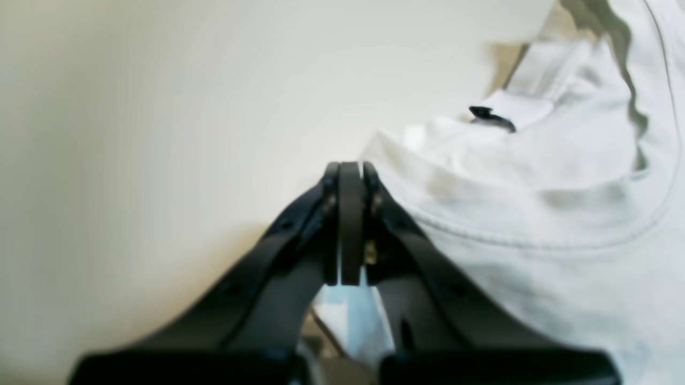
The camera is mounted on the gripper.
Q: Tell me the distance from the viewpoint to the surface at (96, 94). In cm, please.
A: 16.9 centimeters
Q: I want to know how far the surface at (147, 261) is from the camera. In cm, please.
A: 15.0 centimeters
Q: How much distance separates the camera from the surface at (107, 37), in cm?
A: 17.7 centimeters
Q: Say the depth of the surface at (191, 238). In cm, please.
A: 15.4 centimeters
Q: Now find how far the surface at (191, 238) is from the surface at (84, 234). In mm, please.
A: 56 millimeters
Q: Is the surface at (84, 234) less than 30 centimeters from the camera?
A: yes
